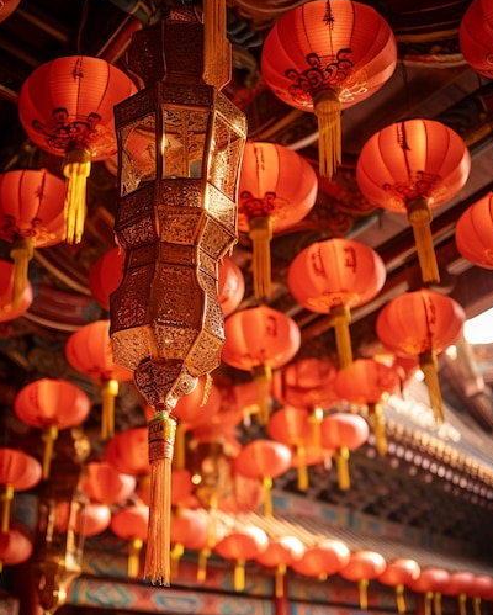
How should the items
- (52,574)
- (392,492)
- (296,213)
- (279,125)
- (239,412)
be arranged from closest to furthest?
1. (296,213)
2. (279,125)
3. (52,574)
4. (239,412)
5. (392,492)

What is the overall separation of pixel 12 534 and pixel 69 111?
4.99 m

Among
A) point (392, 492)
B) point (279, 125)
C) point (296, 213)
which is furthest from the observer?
point (392, 492)

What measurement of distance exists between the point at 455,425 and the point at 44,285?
9.52 m

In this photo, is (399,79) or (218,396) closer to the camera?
(399,79)

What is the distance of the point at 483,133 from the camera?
16.0 ft

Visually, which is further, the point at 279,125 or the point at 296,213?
the point at 279,125

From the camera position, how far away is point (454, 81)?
5.15m

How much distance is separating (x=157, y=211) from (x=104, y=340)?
299 centimetres

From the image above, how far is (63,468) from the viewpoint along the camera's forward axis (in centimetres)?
702

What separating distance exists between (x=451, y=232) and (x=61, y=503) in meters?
4.47

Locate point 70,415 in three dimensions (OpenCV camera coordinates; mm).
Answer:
(-1500, 927, 6048)

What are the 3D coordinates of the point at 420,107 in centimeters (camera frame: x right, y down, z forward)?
(132, -151, 545)

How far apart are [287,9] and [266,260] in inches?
57.4

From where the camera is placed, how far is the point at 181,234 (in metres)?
2.46

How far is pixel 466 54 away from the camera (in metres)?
3.36

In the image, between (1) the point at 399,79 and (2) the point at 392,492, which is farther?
(2) the point at 392,492

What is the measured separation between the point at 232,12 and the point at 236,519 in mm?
6237

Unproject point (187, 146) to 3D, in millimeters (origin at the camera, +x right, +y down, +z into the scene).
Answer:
(-213, -585, 2614)

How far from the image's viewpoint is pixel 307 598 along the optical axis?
9.74 m

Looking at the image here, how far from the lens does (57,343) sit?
7.50 metres

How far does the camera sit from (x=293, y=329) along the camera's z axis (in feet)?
17.4

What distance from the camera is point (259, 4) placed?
4128mm
